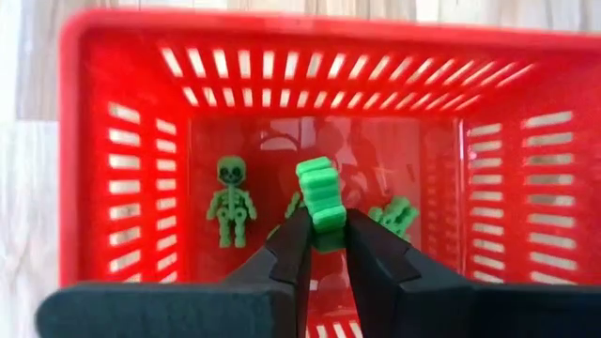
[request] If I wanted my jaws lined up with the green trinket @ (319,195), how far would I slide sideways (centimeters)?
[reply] 0.5 cm to the left.
